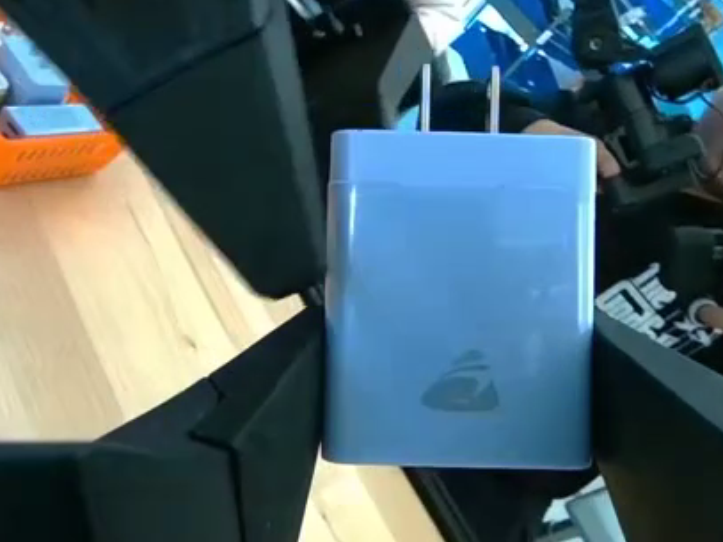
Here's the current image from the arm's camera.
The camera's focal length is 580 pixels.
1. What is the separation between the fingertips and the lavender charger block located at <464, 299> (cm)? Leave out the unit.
1.8
